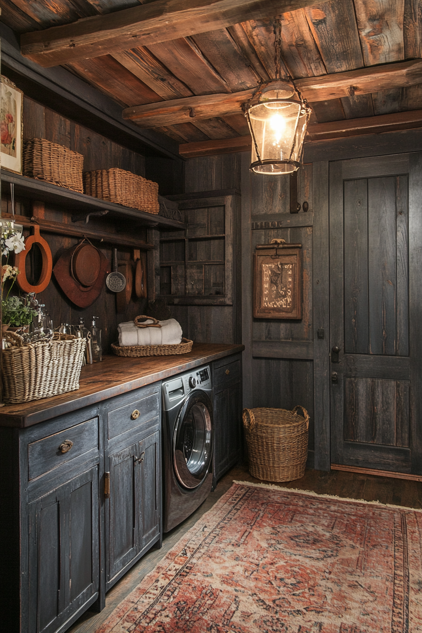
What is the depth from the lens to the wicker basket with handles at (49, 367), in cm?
170.1
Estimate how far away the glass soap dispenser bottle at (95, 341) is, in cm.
278.5
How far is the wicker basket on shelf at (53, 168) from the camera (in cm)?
236.1
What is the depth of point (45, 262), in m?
2.51
